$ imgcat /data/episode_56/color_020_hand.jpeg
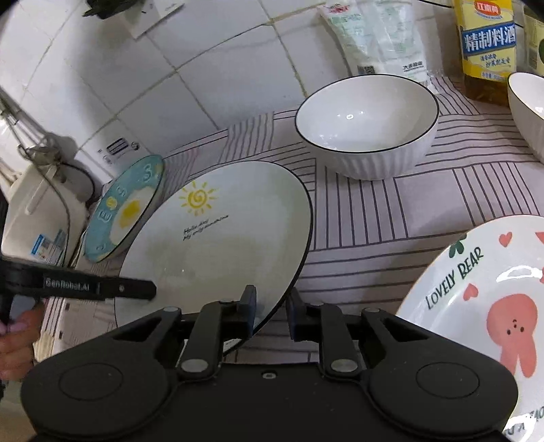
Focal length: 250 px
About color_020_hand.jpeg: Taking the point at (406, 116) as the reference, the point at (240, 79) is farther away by 11.9 cm.
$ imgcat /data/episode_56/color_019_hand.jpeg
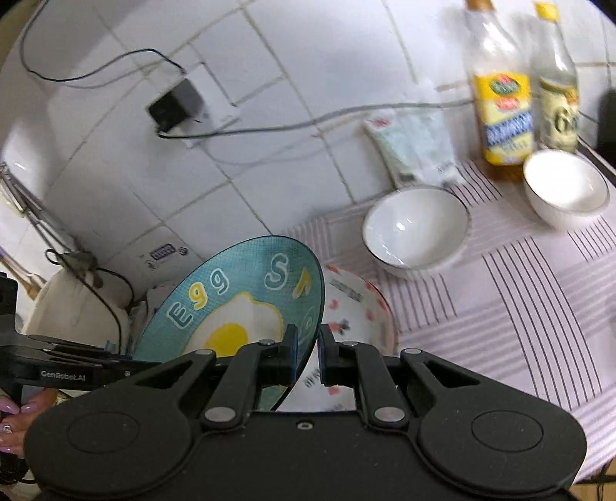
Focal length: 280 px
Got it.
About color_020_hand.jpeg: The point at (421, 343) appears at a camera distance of 6.0 cm.
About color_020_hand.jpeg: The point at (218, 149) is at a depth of 34.3 cm.
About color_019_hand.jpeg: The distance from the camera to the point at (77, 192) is 38.7 cm.
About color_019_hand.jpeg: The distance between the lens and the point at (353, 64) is 28.7 cm.
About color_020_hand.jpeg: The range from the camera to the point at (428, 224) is 16.2 cm.
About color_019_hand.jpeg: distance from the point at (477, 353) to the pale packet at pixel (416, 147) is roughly 25.4 cm
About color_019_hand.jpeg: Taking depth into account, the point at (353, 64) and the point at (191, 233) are 38.3 cm apart.
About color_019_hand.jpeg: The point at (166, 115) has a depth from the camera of 25.3 cm.
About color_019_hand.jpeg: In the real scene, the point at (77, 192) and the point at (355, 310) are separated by 50.9 cm, point to point.
